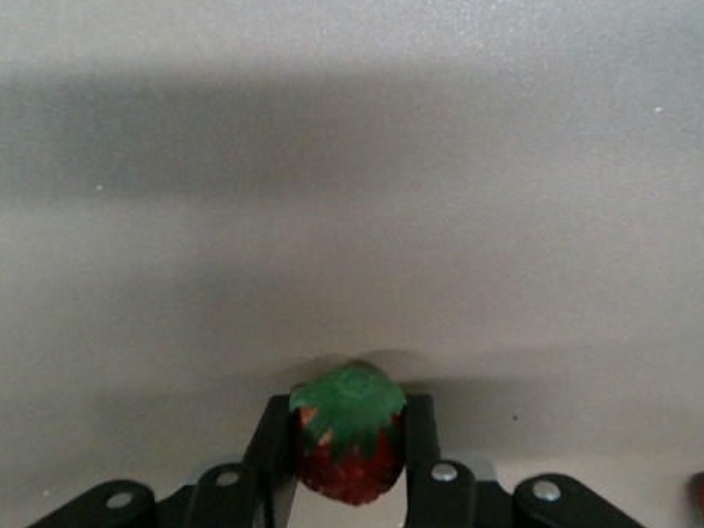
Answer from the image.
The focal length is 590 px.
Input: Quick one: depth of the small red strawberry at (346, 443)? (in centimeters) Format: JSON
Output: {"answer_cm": 14}
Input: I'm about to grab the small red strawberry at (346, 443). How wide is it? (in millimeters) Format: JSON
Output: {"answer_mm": 24}
